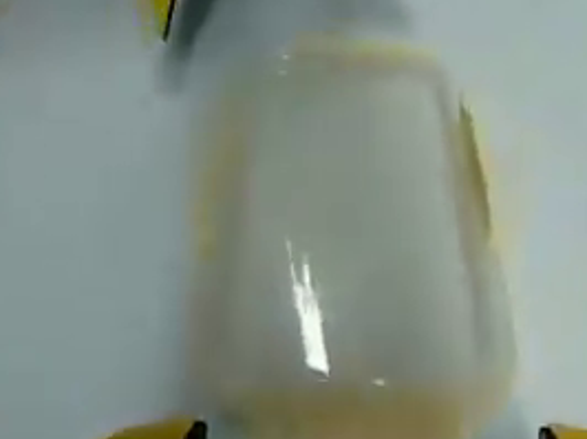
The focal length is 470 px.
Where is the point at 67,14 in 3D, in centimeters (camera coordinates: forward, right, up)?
(30.7, -18.2, 15.5)

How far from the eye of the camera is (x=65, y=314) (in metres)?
0.168

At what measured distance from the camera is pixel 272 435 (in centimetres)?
14.0

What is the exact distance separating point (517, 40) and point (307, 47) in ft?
0.447

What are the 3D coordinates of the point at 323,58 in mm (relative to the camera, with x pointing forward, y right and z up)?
(248, 15, 90)

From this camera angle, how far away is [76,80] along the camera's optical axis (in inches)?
9.97

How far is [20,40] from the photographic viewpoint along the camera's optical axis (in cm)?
29.3

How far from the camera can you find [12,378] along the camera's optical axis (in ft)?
0.501

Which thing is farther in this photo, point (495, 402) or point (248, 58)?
point (248, 58)

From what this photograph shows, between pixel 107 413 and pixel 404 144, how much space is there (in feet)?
0.553

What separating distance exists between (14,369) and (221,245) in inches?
4.00

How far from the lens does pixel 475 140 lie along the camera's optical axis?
20.7cm

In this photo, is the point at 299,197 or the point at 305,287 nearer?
the point at 305,287

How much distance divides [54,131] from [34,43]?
0.117m

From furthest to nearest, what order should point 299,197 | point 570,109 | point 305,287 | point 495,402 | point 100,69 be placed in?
point 100,69
point 570,109
point 299,197
point 305,287
point 495,402

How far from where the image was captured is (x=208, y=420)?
14.4 centimetres

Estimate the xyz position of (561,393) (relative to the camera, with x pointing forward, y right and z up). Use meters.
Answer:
(0.138, 0.093, -0.064)

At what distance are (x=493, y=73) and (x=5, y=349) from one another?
0.918 ft

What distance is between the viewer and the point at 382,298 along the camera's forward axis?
165mm

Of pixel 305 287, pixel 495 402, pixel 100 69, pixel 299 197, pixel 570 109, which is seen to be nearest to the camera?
pixel 495 402

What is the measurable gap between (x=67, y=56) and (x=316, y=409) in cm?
26.4

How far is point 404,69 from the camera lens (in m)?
0.240

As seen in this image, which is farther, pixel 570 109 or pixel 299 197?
pixel 570 109
